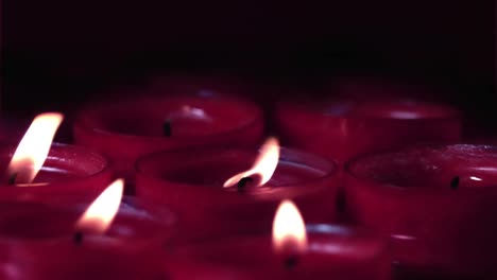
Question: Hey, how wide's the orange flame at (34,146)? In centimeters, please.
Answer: 0.6 centimeters

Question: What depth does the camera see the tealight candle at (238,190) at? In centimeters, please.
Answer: 24.3 centimeters

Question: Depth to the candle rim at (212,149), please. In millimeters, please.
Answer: 276 millimeters

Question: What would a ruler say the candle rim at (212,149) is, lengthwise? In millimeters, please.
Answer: 39 millimeters

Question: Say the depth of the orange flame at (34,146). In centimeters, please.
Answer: 27.2 centimeters

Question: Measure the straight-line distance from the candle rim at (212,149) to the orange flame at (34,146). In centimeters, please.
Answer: 3.6 centimeters

